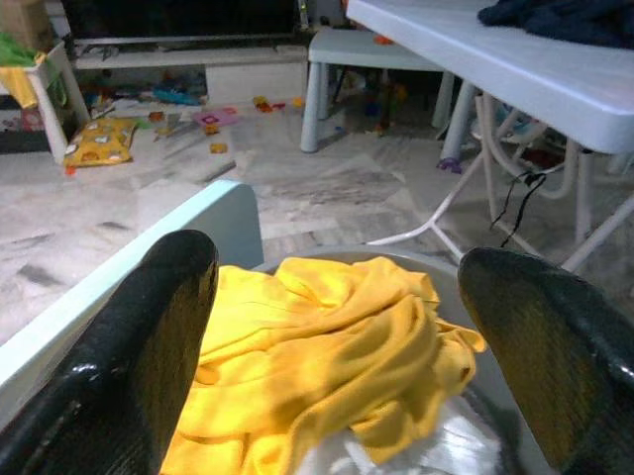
The camera sees the spot at pixel (381, 234) at a depth of one hundred thirty-six centimetres.
The spot at pixel (502, 89) is at a depth of fifty-five centimetres.
A straight line from the spot at pixel (57, 289) to the spot at pixel (595, 334) would be one hundred twenty-seven centimetres long.
Seen from the camera, the spot at pixel (518, 56) lies further off than the spot at pixel (595, 334) by about fifty-one centimetres.
